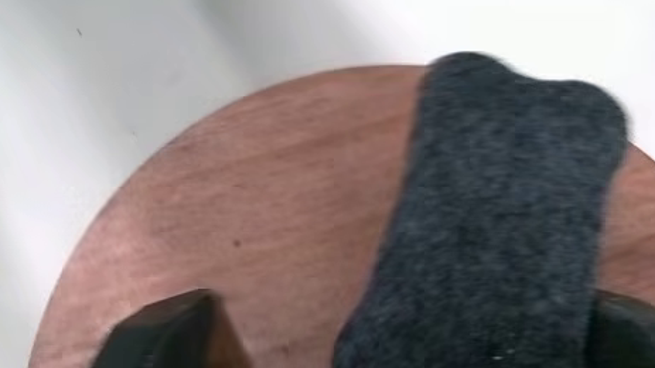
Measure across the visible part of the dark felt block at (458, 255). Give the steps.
Actual span: about 3.4 cm
Edges: (385, 236), (591, 291)
Span in the image = sqrt((591 - 385)^2 + (291 - 236)^2) = 213 px
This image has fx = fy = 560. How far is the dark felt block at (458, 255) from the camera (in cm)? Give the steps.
Distance = focal length * actual span / span in the image = 560 * 3.4 / 213 = 8.9 cm
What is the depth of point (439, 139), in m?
0.10
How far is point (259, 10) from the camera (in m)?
0.16
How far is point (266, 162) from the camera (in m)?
0.12
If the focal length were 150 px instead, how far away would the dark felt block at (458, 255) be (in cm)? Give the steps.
Distance = focal length * actual span / span in the image = 150 * 3.4 / 213 = 2.4 cm
